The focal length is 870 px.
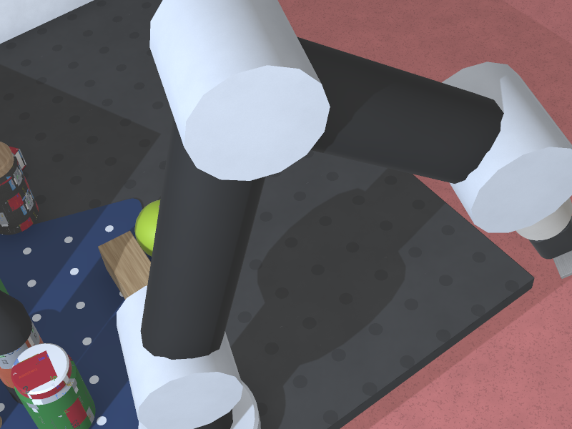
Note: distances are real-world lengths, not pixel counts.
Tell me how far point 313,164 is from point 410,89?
1.928 ft

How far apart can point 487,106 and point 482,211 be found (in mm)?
88

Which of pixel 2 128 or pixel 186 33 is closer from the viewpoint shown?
pixel 186 33

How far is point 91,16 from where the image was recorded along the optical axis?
1503 mm

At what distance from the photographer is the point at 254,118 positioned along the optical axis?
0.579 metres

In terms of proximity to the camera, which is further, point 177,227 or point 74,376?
point 74,376

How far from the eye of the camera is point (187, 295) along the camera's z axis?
73.3cm

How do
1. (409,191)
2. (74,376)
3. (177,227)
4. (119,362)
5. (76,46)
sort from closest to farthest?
1. (177,227)
2. (74,376)
3. (119,362)
4. (409,191)
5. (76,46)

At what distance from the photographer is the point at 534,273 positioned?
1932 mm

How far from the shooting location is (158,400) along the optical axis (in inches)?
31.58

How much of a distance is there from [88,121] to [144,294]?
1.837 feet

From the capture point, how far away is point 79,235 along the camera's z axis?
1.188 meters

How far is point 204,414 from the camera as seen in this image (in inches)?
33.35

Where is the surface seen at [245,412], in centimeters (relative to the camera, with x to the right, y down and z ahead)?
(-4.5, 21.9, 96.4)

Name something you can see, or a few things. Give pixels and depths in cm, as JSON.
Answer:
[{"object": "jar", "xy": [52, 388], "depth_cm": 90.9}]

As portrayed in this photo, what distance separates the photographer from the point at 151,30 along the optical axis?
630mm

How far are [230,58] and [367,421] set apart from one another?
1299 millimetres

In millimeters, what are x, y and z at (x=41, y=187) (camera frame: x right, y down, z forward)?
(-350, -38, 1253)
